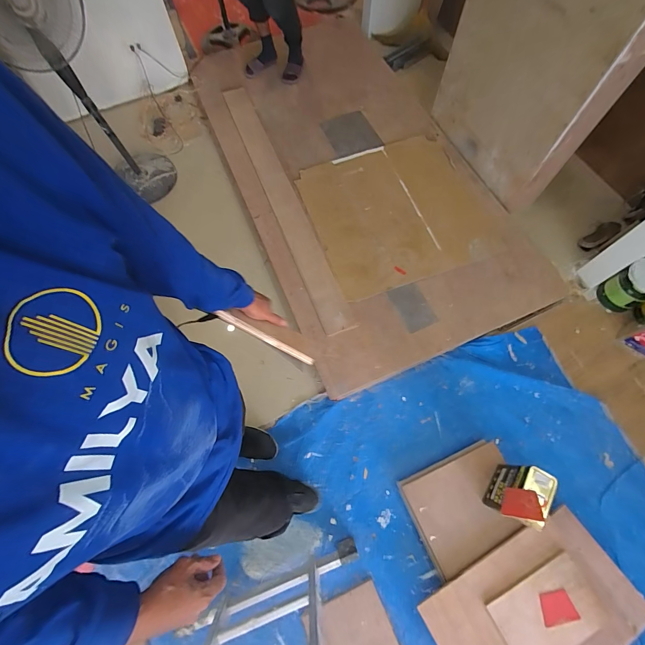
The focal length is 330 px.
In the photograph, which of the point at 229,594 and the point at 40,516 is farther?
the point at 229,594

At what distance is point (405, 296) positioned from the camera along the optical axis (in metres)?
1.533

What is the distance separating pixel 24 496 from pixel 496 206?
6.322ft

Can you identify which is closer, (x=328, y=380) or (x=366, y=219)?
(x=328, y=380)

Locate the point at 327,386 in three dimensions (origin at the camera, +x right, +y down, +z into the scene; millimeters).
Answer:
(20, 272, 1424)

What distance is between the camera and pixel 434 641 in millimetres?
1118

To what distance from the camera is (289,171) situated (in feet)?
6.109

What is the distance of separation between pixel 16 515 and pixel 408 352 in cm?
135.7

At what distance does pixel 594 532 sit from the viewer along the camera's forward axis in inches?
48.46

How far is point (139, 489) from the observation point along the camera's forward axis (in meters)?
0.329

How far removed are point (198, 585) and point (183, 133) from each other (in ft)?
8.008

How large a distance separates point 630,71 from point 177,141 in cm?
215.7

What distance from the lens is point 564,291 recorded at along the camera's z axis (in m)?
1.587

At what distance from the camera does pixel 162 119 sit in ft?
7.001

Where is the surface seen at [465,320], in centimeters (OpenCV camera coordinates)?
(63.8, -1.1, 147.8)

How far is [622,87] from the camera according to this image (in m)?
1.129

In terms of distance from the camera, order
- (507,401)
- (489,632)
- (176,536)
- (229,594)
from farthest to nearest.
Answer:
(507,401)
(229,594)
(489,632)
(176,536)

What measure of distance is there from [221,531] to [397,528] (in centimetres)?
90.8

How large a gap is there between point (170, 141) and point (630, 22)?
216.0 cm

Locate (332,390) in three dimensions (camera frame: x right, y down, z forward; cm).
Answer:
(4.3, 28.9, 142.0)

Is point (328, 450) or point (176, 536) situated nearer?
point (176, 536)

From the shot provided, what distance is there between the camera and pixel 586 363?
1473 mm

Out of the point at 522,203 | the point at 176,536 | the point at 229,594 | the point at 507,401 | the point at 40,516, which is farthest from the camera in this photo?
the point at 522,203
